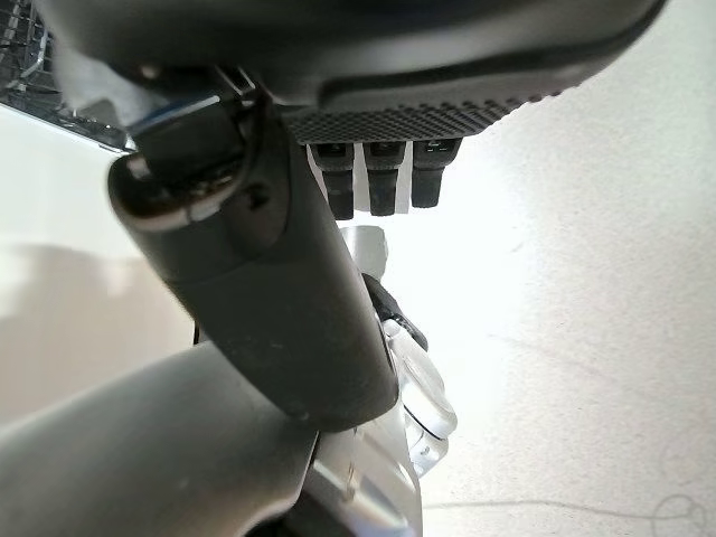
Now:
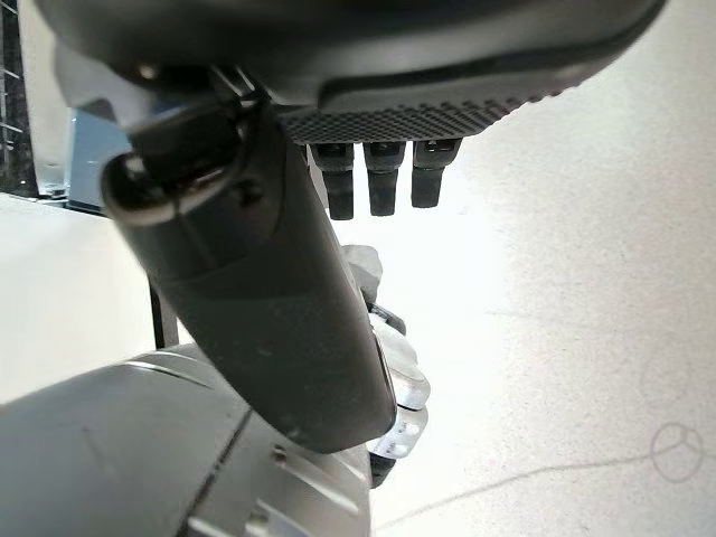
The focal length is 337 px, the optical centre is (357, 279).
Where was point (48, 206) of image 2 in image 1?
hidden
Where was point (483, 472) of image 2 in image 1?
[469, 499]
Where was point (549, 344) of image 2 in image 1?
[568, 398]
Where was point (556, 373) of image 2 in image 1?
[566, 427]
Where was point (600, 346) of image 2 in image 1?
[617, 413]
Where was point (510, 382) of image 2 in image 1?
[518, 424]
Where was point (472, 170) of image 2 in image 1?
[537, 208]
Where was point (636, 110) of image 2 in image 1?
out of view
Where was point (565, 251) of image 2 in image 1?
[610, 312]
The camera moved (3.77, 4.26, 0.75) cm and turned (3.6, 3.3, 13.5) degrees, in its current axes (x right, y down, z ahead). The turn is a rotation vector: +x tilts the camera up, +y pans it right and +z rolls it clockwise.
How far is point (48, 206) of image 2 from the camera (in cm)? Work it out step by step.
Match in image 1: hidden, so can't triangulate
Estimated depth ≈ 43.3 cm
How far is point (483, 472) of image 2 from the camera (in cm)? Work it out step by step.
Match in image 1: (469, 499)
Lens distortion: small
With the camera's turn undone = (469, 499) rotated by (-3.6, -3.3, -13.5) degrees = (503, 494)
Disparity in y = 494 - 472 = 22 px
Pixels from centre = 494 - 279 = 215 px
Depth = (focal length × move down - pixels from centre × move ahead) / disparity = (337 × 4.26 - 215 × 0.75) / 22 = (1435.62 - 161.25) / 22 = 1274.37 / 22 = 57.9 cm
